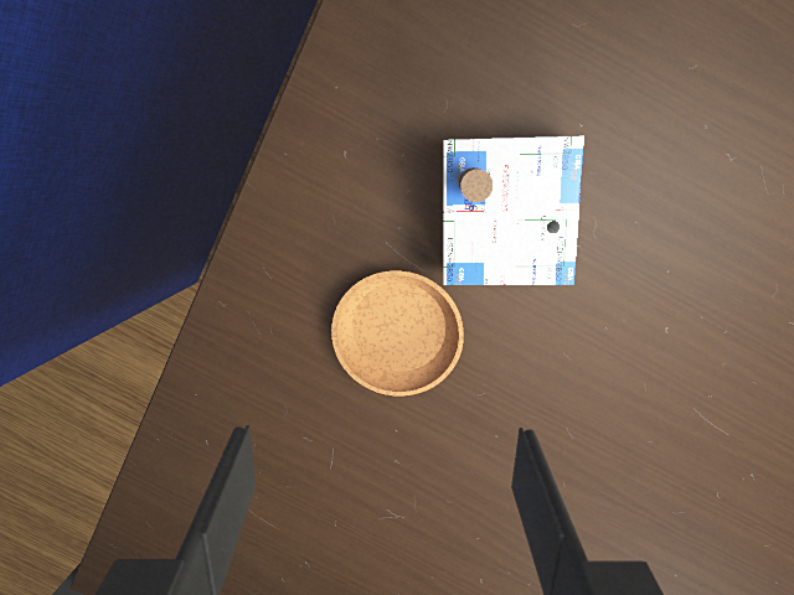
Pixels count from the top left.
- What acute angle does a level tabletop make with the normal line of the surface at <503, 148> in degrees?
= 90
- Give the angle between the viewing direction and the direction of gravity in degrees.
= 16
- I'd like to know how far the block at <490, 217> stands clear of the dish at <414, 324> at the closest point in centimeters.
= 1.0
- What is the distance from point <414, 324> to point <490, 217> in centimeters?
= 13.2
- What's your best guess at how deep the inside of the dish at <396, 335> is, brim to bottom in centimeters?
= 2.0
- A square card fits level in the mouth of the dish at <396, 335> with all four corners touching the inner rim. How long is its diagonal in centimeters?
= 10.9
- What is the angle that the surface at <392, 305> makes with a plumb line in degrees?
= 90
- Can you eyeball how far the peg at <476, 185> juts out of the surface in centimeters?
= 4.1
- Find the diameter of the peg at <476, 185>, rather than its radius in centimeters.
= 2.2
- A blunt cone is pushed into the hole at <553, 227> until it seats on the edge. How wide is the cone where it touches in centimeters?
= 1.0
